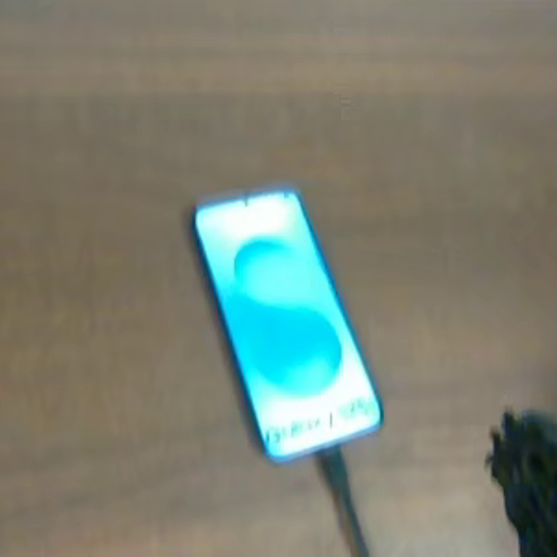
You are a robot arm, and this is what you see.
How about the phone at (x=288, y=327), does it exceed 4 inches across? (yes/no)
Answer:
No
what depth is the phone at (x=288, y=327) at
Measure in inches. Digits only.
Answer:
14
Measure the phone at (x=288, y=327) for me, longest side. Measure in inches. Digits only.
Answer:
6
